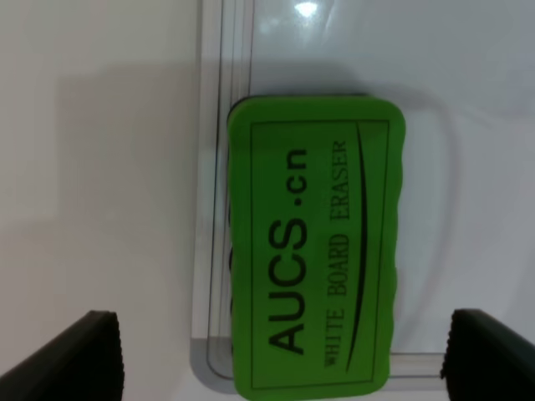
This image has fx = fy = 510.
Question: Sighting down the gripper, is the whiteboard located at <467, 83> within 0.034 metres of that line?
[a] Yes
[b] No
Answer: b

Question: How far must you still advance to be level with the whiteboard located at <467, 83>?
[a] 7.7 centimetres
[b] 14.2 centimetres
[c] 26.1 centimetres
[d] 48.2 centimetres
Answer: a

